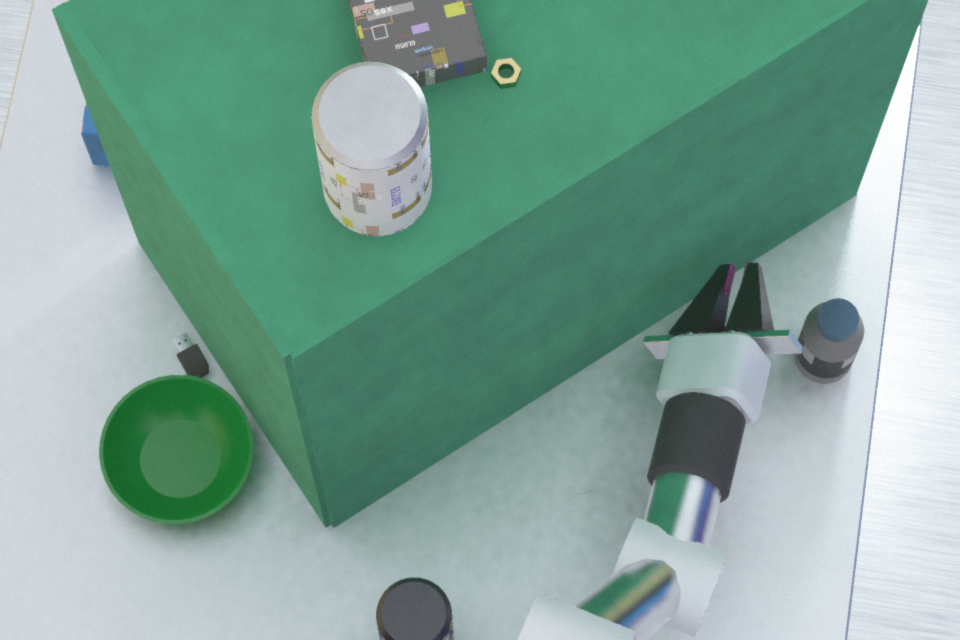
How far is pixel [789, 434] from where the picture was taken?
6.8 feet

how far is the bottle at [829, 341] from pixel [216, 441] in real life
1.5 feet

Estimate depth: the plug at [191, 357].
6.9 feet

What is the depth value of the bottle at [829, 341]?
6.6 feet

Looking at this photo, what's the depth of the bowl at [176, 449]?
6.8 feet

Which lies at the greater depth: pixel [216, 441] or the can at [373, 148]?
Pixel [216, 441]

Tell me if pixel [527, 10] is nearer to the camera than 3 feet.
No

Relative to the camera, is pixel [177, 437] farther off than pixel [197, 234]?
Yes

